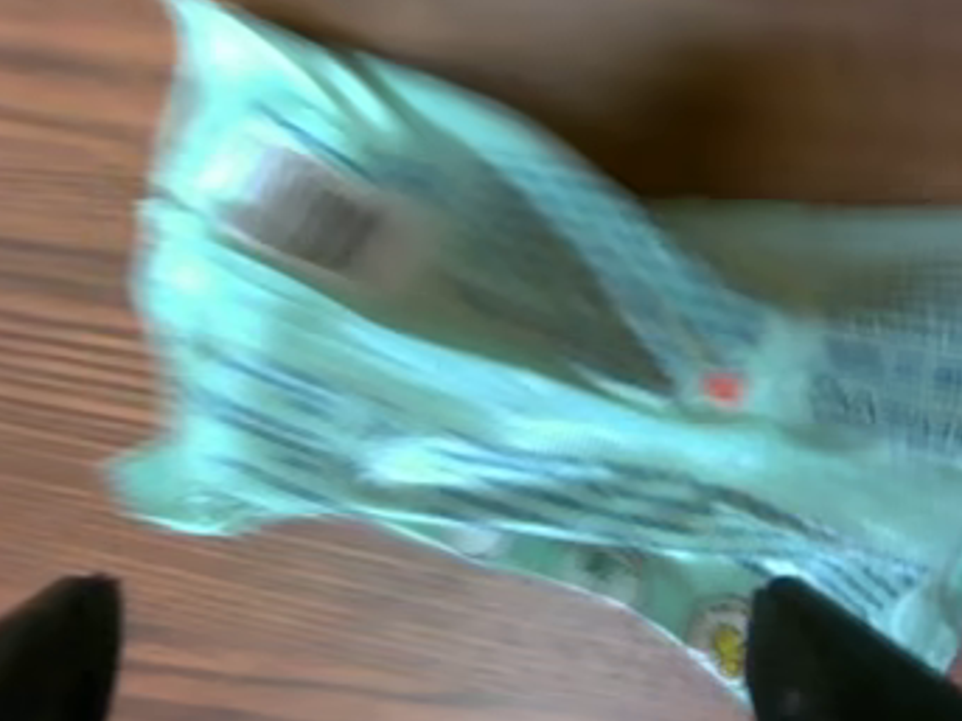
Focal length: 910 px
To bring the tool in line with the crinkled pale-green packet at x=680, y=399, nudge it right.
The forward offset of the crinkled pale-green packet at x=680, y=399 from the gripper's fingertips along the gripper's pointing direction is 3.8 centimetres.
